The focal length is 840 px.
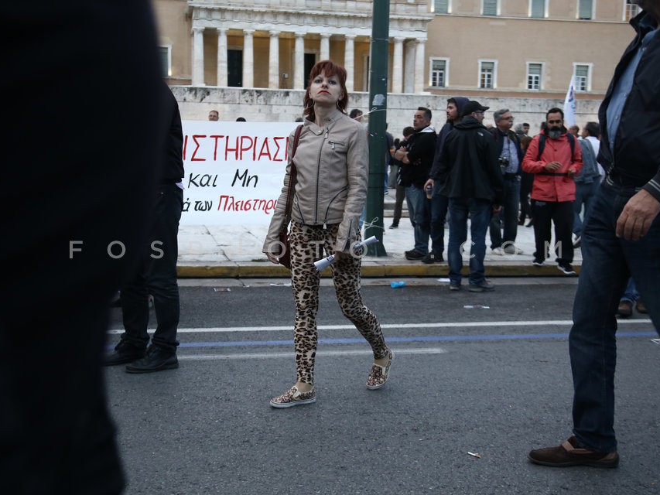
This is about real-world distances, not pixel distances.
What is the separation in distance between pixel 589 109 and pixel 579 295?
41.6m

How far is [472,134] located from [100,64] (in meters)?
8.76

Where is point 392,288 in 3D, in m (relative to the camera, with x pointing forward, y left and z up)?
(9.20, -0.69, -0.45)

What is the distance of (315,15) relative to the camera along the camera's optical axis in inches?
2583

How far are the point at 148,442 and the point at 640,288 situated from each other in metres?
2.33

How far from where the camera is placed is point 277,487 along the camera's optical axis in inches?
137

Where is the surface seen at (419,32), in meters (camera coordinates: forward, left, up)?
(66.62, -7.12, 17.05)

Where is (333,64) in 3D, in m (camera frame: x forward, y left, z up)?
(4.74, -0.02, 1.03)

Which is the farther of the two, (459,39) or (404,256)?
(459,39)

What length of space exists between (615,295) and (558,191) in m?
6.90

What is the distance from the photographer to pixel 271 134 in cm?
1076

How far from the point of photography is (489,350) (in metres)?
6.00

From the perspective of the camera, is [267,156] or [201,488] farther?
[267,156]

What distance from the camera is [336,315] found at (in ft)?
23.9

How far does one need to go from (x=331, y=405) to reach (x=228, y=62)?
219 ft

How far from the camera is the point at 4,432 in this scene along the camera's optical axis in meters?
0.68

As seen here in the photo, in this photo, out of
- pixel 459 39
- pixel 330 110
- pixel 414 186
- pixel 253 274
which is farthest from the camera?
pixel 459 39

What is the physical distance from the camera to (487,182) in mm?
9240

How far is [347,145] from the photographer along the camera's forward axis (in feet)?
15.3

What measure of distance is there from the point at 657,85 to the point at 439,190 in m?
6.50

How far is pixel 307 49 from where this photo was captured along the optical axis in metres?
70.7

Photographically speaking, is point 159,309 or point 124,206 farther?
point 159,309

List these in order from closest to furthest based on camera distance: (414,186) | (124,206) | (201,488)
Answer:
(124,206) < (201,488) < (414,186)
